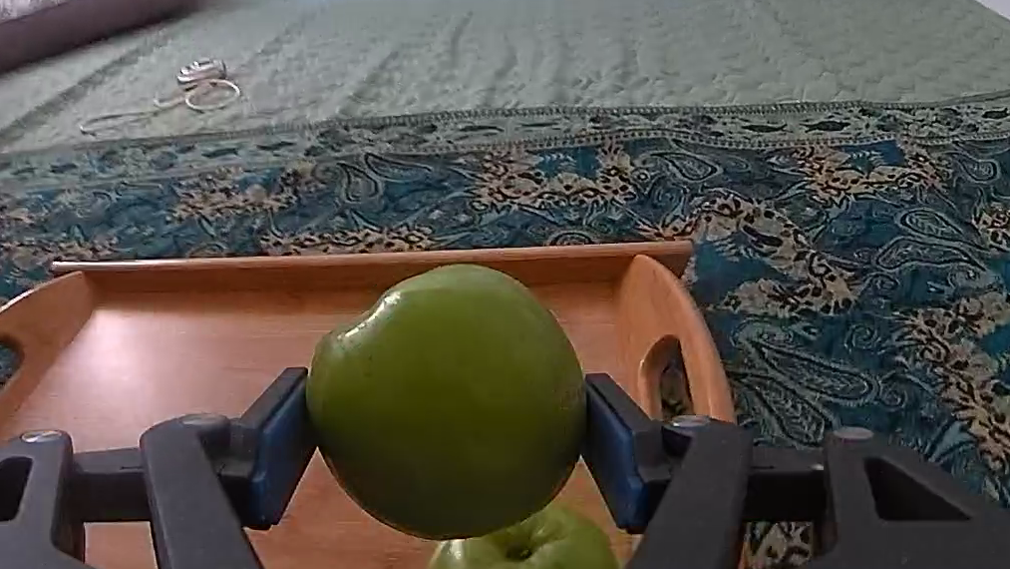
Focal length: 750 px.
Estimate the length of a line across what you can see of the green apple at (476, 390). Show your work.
Physical span ≈ 4.5 cm
Edges: (339, 479), (564, 334)
Span in pixels = √((564 − 339)² + (479 − 334)²) = 268 px
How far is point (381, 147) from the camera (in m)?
0.59
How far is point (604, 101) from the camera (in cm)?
63.8
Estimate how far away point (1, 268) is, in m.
0.47
